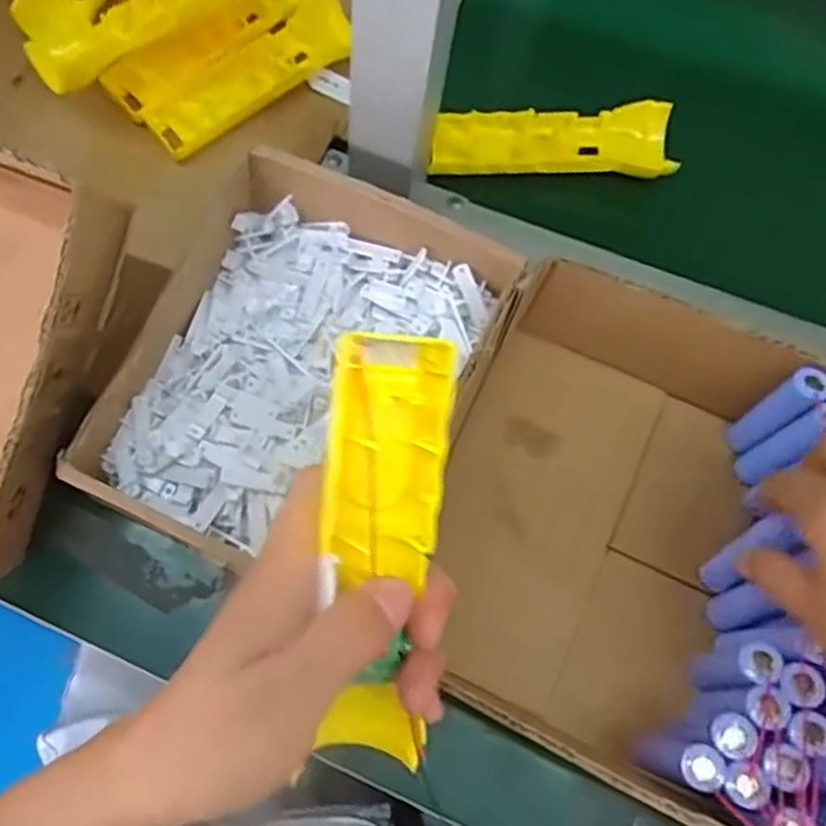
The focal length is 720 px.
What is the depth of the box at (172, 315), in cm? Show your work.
Edges: (402, 196), (189, 548)
True size ≈ 22.7 cm
Size in pixels = √((402 − 189)² + (548 − 196)²) = 411 px
Distance from the camera = focal length × true size / size in pixels = 720 × 22.7 / 411 = 39.8 cm
